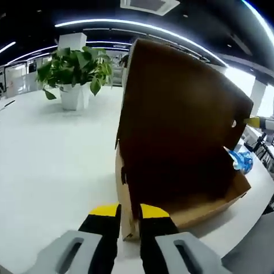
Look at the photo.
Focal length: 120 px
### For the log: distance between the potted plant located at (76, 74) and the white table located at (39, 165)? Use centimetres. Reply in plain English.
The potted plant located at (76, 74) and the white table located at (39, 165) sit about 33.8 cm from each other.

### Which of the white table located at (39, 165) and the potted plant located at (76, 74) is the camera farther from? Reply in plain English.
In terms of distance to the camera, between the white table located at (39, 165) and the potted plant located at (76, 74) the larger belongs to the potted plant.

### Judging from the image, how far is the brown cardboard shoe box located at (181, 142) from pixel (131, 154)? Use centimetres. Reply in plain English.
The distance of the brown cardboard shoe box located at (181, 142) from pixel (131, 154) is about 10.8 cm.

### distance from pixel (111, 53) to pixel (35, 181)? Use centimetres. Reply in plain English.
In the real scene, pixel (111, 53) and pixel (35, 181) are separated by 662.7 cm, point to point.

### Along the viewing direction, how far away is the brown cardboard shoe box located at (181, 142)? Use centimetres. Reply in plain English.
The image puts the brown cardboard shoe box located at (181, 142) at a depth of 24.1 cm.

